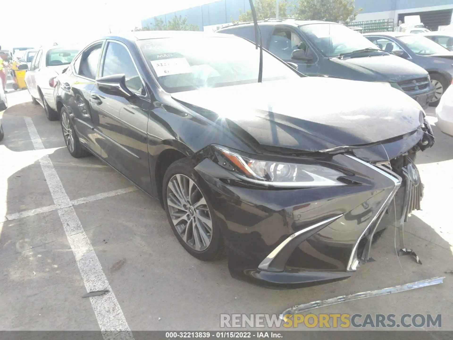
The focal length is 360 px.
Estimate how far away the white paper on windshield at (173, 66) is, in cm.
316.0
